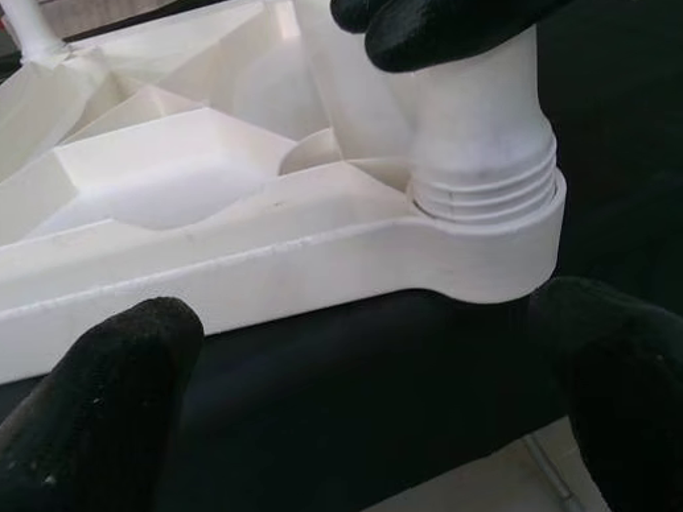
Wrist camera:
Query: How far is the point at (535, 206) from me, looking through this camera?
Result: 195 millimeters.
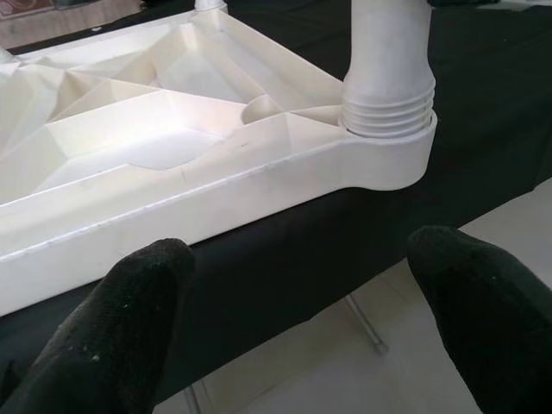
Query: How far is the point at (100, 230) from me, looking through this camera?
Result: 184 millimeters.
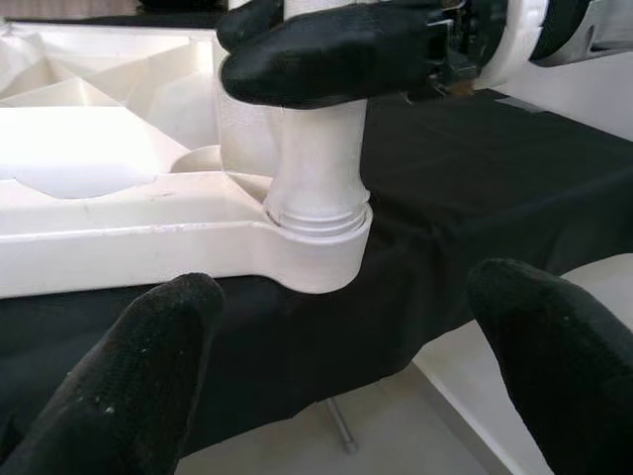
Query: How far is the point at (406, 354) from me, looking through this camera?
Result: 318 millimeters.
